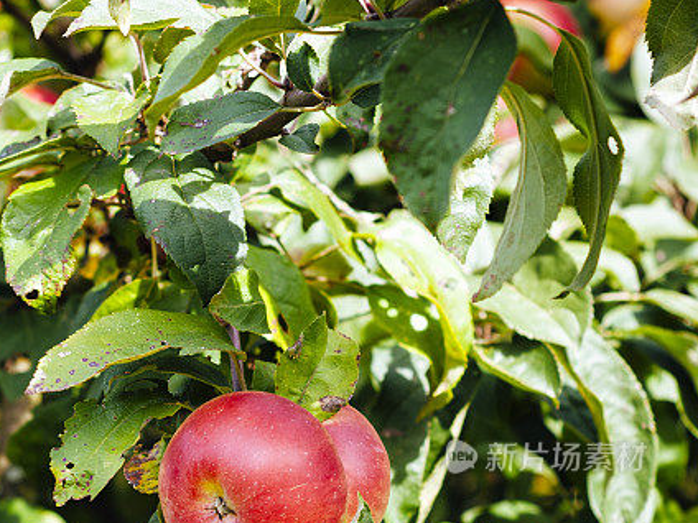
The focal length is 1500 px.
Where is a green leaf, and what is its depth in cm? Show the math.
Location: (596, 147)
Edges: (573, 35), (590, 278)
Size in pixels = sqrt((590 - 573)**2 + (278 - 35)**2) = 244 px
Actual size ~ 9.0 cm
Distance = focal length * actual size / size in pixels = 1500 * 9.0 / 244 = 55.3 cm
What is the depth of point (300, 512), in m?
0.546
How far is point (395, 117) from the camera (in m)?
0.497
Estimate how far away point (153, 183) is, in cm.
59.2
